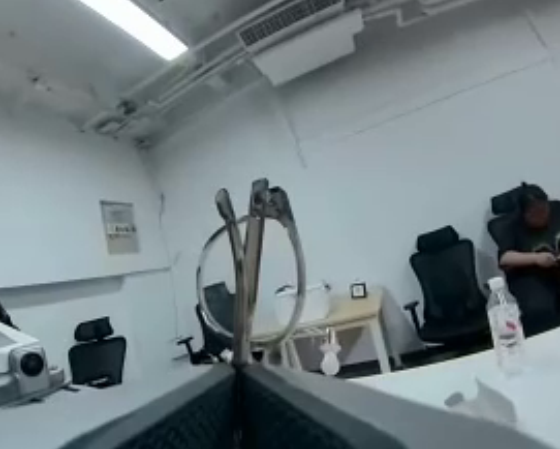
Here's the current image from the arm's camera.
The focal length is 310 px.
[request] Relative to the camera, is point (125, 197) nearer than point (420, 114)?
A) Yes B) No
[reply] B
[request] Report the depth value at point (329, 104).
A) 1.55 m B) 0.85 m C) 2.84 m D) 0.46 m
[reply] C
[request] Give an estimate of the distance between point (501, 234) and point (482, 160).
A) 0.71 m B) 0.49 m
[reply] A
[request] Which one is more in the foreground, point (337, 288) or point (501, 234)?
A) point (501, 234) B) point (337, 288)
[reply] A
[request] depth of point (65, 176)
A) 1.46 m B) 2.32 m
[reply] B
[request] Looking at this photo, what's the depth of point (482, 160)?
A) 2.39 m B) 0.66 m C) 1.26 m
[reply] A
